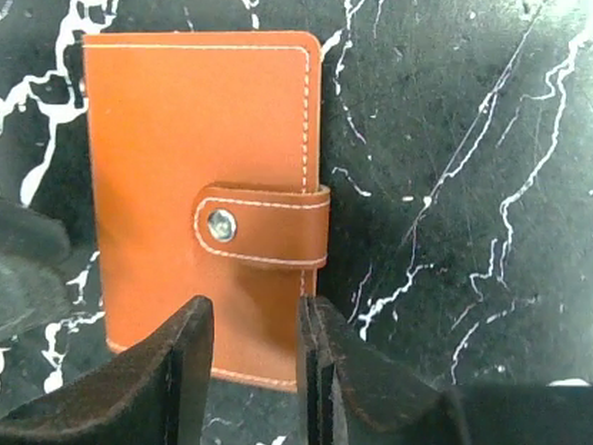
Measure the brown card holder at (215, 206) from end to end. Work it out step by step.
Real size ≈ 10.3 cm
Opposite edges: (200, 33), (224, 379)
Apparent size = √((224 − 200)² + (379 − 33)²) = 347 px
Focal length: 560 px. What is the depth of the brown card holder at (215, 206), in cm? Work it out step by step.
Distance from the camera = focal length × real size / apparent size = 560 × 10.3 / 347 = 16.6 cm
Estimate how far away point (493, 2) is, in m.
0.136
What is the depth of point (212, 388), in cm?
20.3
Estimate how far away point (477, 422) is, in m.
0.033
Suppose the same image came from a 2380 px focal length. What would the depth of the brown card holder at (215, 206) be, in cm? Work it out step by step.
Distance from the camera = focal length × real size / apparent size = 2380 × 10.3 / 347 = 70.6 cm
